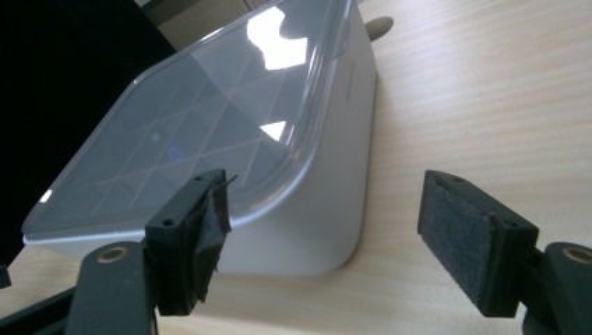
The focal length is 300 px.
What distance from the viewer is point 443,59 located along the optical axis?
0.252 metres

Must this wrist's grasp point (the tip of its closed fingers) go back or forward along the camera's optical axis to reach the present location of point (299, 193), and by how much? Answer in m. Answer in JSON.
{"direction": "forward", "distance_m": 0.022}

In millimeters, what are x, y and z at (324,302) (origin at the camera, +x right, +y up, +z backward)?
(18, -81, -182)

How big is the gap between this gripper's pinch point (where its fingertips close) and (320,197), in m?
0.035

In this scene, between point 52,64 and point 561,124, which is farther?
point 52,64

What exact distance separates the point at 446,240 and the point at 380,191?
125 millimetres

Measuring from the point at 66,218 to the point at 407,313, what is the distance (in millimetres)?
282

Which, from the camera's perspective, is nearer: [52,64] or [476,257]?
[476,257]

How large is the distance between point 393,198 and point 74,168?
1.084ft

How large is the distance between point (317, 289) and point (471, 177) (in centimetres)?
11.5

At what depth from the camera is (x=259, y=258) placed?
0.182m

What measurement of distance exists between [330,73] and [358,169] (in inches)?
2.44

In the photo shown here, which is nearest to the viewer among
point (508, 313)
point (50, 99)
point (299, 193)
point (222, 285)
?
point (508, 313)

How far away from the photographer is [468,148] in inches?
7.55

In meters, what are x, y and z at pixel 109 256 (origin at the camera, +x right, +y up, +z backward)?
(-0.041, -0.019, -0.066)

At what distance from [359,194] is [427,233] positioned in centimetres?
9.7

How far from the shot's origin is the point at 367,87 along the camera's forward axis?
0.242m

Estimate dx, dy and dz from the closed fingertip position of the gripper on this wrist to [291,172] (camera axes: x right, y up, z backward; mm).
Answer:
(-11, 4, -22)

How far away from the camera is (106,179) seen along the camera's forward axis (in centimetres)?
28.0

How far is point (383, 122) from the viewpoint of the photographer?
0.801 feet

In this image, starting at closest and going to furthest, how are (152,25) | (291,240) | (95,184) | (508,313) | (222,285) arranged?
1. (508,313)
2. (291,240)
3. (222,285)
4. (95,184)
5. (152,25)

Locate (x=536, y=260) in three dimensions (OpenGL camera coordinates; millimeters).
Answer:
(51, -20, -64)

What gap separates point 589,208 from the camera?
14.1cm

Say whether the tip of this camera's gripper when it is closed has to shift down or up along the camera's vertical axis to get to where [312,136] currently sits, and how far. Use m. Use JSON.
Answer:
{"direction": "up", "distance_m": 0.021}

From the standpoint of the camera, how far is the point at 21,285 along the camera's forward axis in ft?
1.345

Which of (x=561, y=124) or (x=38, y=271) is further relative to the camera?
(x=38, y=271)

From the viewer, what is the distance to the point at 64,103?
1122mm
